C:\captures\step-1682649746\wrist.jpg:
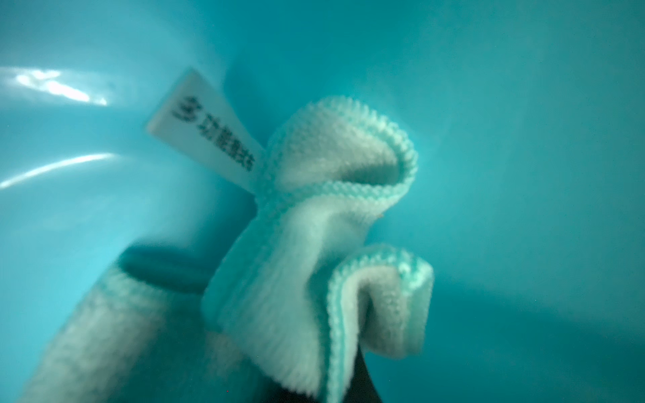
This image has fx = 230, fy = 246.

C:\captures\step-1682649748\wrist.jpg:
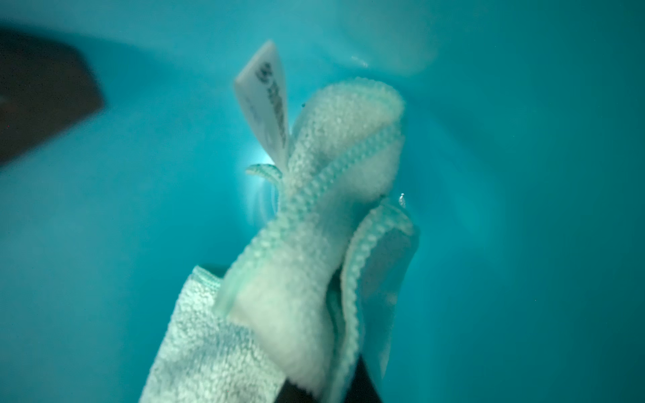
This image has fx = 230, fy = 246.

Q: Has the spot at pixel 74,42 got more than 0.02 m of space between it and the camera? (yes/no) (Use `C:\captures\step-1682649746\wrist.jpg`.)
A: yes
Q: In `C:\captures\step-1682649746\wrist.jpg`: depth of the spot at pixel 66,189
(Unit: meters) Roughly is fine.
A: 0.06
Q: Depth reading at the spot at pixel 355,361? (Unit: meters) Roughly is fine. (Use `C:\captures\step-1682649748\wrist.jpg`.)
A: 0.07
